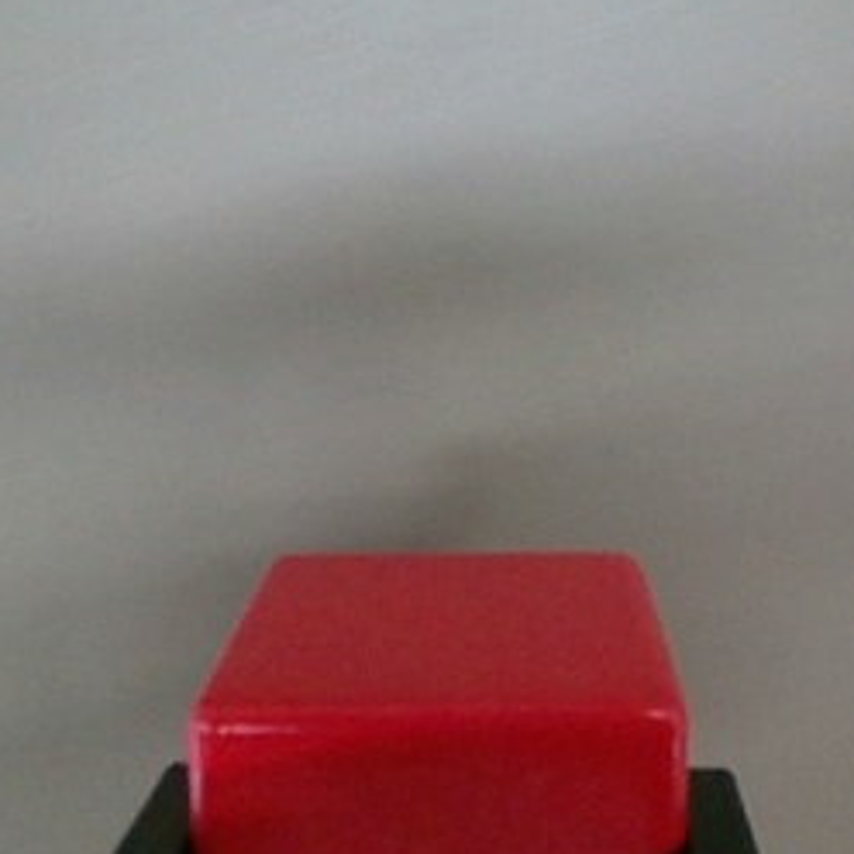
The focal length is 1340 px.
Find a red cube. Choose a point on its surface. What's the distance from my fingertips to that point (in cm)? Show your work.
Where the fingertips would meet: pixel (446, 836), depth: about 16.4 cm
Red cube: pixel (435, 748), depth: about 13.7 cm
Forward = object depth - fingertip depth = 13.7 - 16.4 = -2.7 cm
Right of the fingertips: about 0.1 cm
Down from the fingertips: about -1.9 cm
Total distance = sqrt(forward^2 + right^2 + down^2) = sqrt((-2.7)^2 + 0.1^2 + (-1.9)^2) = 3.3 cm
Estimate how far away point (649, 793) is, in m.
0.138
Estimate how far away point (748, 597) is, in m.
0.299
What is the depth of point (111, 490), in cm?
28.6
